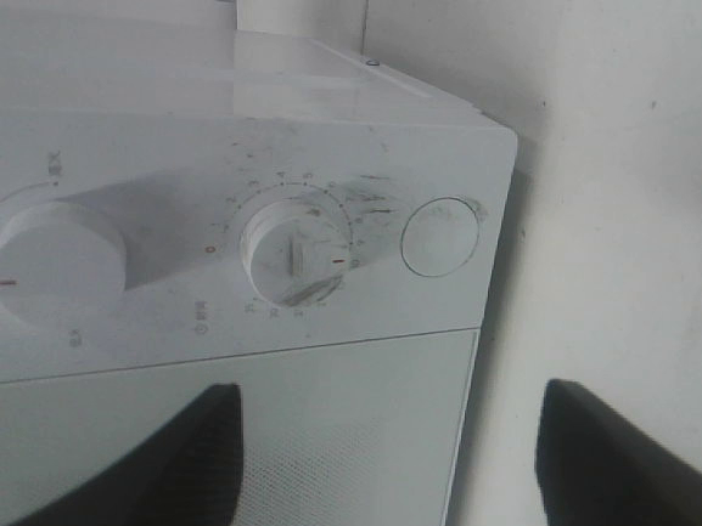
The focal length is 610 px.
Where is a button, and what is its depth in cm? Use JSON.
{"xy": [441, 237], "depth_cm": 24.8}
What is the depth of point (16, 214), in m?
0.188
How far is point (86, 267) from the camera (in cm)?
18.6
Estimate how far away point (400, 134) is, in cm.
22.3
